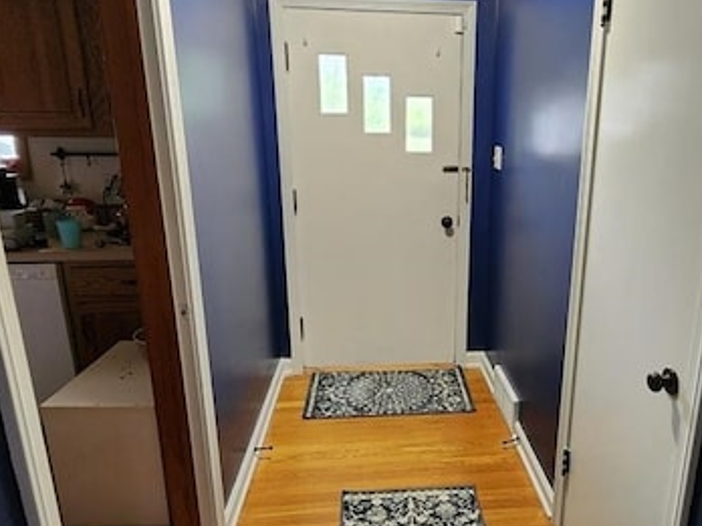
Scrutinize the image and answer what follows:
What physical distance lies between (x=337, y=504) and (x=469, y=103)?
1.98 m

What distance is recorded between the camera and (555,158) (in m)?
1.80

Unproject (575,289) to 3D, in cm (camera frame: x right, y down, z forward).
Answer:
(73, 8, 159)

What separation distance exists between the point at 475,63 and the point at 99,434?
2.28 m

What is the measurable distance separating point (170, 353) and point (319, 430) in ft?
3.69

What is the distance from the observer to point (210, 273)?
183 cm

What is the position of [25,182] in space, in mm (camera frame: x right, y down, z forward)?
(-1670, -426, 3025)

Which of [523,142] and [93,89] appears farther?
[93,89]

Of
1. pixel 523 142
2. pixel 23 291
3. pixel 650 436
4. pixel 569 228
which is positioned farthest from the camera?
pixel 23 291

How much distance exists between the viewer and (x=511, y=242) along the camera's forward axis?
243cm

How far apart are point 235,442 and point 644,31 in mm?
1943

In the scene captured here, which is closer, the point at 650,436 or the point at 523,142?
the point at 650,436

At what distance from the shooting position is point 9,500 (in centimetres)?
91

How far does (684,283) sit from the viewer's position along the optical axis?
1019 mm

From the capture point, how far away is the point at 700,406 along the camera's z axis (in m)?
0.99

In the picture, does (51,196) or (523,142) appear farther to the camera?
(51,196)

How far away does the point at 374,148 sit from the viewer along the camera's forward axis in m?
2.75

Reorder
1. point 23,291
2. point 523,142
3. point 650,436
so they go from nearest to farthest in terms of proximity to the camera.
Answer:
point 650,436 → point 523,142 → point 23,291

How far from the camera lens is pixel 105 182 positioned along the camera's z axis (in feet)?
9.82

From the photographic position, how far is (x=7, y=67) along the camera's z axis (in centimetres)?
261

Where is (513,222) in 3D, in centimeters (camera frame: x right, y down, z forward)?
(78, -19, 238)

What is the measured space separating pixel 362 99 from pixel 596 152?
1487 mm

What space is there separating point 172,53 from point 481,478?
1887 millimetres
